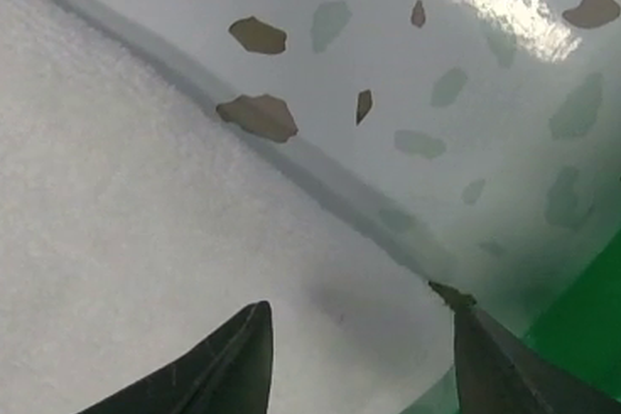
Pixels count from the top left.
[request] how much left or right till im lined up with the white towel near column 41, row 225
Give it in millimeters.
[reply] 89 mm left
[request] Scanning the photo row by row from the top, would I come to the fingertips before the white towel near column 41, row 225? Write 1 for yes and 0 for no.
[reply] 0
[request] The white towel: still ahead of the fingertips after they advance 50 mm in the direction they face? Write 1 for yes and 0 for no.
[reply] 0
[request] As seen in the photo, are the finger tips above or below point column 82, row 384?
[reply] above
